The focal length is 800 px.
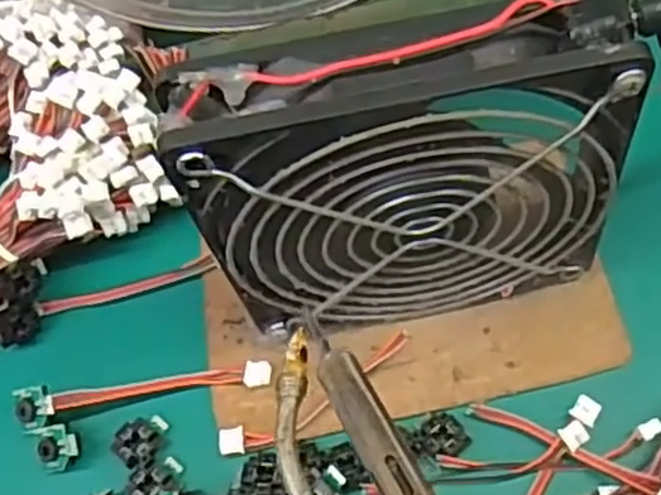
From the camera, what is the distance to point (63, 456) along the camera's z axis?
0.276m

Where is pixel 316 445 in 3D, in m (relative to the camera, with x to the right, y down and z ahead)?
(-0.004, 0.066, 0.271)

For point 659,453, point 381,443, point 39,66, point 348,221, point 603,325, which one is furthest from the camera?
point 39,66

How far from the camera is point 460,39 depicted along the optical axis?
187mm

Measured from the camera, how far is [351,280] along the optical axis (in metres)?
0.253

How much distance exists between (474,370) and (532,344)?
0.023 metres

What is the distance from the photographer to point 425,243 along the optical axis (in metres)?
0.240

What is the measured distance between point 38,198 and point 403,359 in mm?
136

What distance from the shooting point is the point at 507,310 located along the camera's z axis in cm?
28.4

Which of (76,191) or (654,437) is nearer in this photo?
(654,437)

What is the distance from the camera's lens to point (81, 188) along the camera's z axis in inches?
11.30

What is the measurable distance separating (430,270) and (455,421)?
0.052 metres

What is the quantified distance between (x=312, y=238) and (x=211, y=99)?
0.050m

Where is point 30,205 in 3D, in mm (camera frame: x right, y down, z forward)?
(-101, -14, 281)

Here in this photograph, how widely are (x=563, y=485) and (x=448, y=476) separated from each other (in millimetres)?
37

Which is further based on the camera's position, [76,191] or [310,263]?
[76,191]

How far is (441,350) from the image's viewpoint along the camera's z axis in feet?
0.918

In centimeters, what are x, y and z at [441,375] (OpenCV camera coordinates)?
(3.9, 4.4, 27.5)

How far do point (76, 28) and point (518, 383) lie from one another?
0.221m

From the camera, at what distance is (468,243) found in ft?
0.793

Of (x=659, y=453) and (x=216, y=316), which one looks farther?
(x=216, y=316)

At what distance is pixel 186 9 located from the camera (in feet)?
1.144

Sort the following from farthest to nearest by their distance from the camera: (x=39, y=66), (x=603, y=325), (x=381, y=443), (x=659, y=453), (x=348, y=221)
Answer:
(x=39, y=66) → (x=603, y=325) → (x=659, y=453) → (x=348, y=221) → (x=381, y=443)
